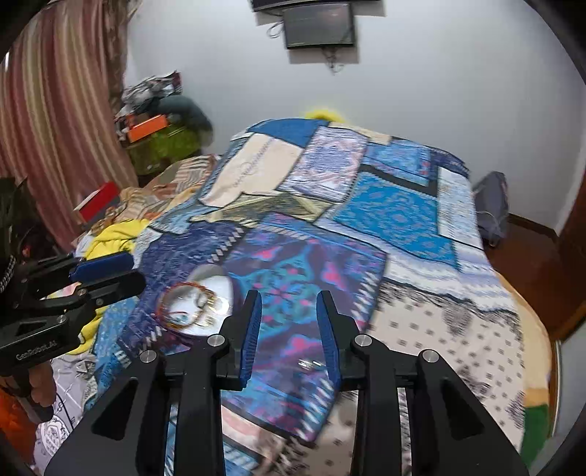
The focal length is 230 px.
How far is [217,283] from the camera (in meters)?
0.25

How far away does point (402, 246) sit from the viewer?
36.1 cm

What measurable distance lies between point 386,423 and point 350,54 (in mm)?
1437

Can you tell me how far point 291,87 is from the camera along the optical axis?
3.850 ft

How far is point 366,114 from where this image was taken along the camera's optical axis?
1.13 meters

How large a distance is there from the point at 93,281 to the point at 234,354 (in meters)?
0.11

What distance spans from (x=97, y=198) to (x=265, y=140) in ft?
3.28

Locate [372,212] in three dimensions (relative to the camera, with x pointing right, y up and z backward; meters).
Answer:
(0.185, 0.063, -0.457)

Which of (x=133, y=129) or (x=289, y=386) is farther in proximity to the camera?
(x=133, y=129)

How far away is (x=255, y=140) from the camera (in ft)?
2.08

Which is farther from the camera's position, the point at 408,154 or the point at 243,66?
the point at 243,66

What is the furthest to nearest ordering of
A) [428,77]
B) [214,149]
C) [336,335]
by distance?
[214,149] → [428,77] → [336,335]

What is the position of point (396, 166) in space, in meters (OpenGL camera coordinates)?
(0.304, 0.208, -0.546)

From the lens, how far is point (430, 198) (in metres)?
0.48

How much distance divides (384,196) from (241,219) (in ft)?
1.15

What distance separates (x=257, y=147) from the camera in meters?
0.62

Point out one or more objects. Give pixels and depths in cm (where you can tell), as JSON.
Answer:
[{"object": "red-and-gold bangle", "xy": [180, 308]}, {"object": "tray", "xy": [216, 284], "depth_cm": 25.3}]

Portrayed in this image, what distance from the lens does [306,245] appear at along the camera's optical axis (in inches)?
11.93
